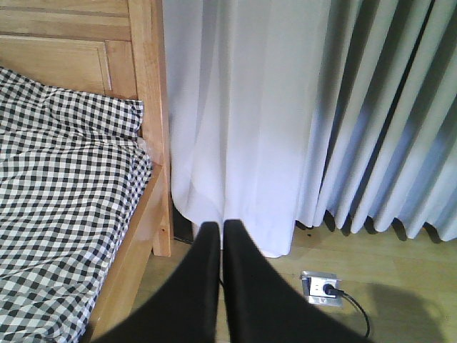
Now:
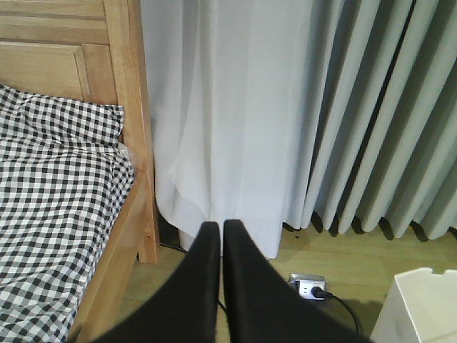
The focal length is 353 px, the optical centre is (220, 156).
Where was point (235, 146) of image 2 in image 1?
[250, 143]
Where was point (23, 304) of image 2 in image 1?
[49, 285]
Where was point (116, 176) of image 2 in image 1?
[135, 168]
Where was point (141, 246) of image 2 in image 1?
[156, 239]
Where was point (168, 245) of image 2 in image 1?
[181, 239]
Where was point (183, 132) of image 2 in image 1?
[200, 128]
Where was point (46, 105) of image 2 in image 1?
[70, 98]
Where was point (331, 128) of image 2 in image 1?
[346, 127]
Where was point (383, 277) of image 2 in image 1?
[394, 277]
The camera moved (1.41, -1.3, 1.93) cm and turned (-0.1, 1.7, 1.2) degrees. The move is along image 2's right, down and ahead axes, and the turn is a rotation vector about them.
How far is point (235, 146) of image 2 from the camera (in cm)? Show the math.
In image 1: (250, 143)
Lens distortion: small
Without the rotation = (250, 143) rotated by (0.1, -1.7, -1.2) degrees = (239, 142)
Disparity in x = 239 - 235 = 4 px, too small to triangulate
Depth ~ 100.8 cm
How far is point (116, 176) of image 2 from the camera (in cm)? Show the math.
In image 1: (135, 168)
Lens distortion: small
Without the rotation = (135, 168) rotated by (0.1, -1.7, -1.2) degrees = (124, 169)
Disparity in x = 124 - 116 = 8 px, too small to triangulate
Depth ~ 83.2 cm
